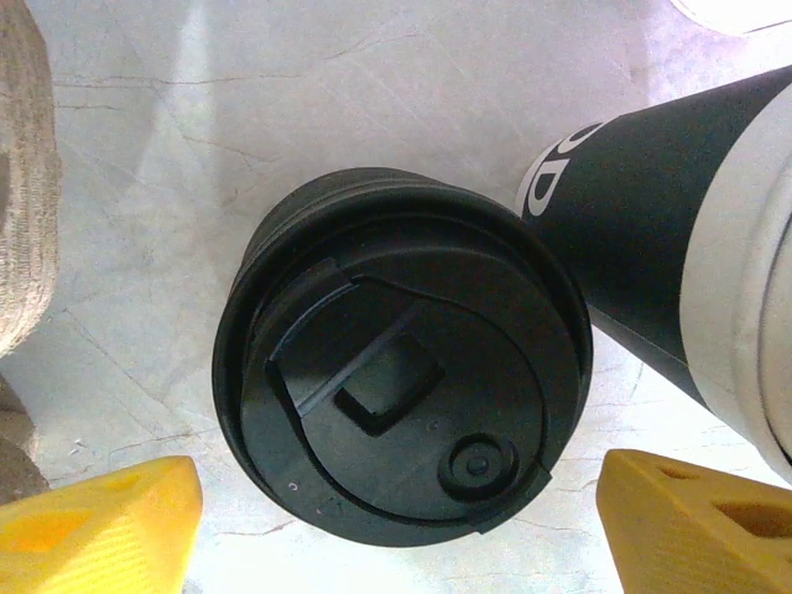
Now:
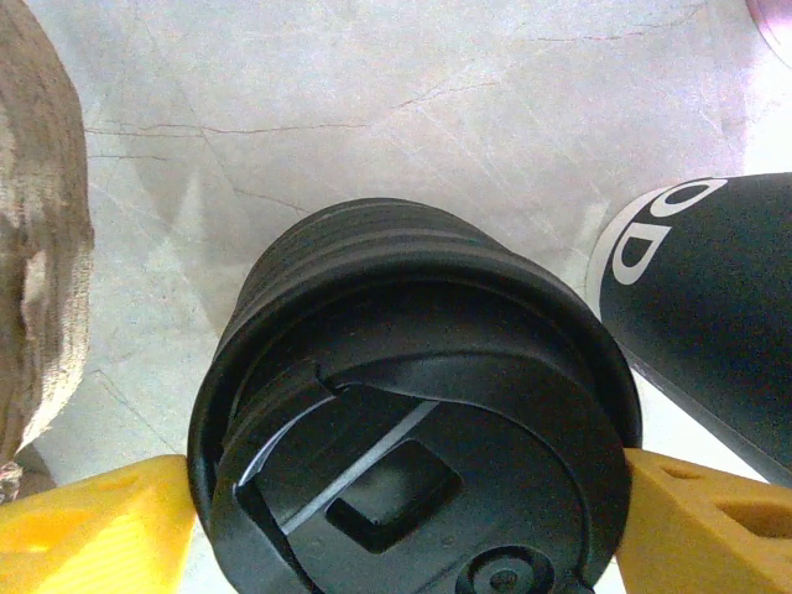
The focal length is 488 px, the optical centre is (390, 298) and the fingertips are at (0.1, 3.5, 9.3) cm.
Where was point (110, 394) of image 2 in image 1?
[78, 332]
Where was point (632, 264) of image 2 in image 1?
[541, 196]
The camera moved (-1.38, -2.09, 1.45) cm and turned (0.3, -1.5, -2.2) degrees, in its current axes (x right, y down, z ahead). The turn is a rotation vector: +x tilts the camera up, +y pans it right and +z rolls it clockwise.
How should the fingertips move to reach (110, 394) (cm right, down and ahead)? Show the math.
In image 1: (78, 332)
Lens distortion: small
Corrected for the turn = (78, 332) rotated by (-0.3, 1.5, 2.2) degrees = (95, 322)
Disparity in y = 322 − 394 = -72 px
Pixels from centre = 322 − 298 = 24 px
Depth = (focal length × move down − pixels from centre × move ahead) ÷ disparity = (488 × (-2.09) − 24 × 1.45) ÷ (-72) = (-1019.92 − 34.8) ÷ (-72) = -1054.72 ÷ (-72) = 14.6 cm
Right of the camera = (x − centre x) × depth ÷ focal length = (110 − 390) × 14.6 ÷ 488 = -8.4 cm
Down from the camera = (y − centre y) × depth ÷ focal length = (394 − 298) × 14.6 ÷ 488 = 2.9 cm
Offset = (right, down, depth) − fingertips = (-8.4, 2.9, 14.6) − (0.1, 3.5, 9.3) = (-8.5, -0.6, 5.3) cm
Between the fingers? no
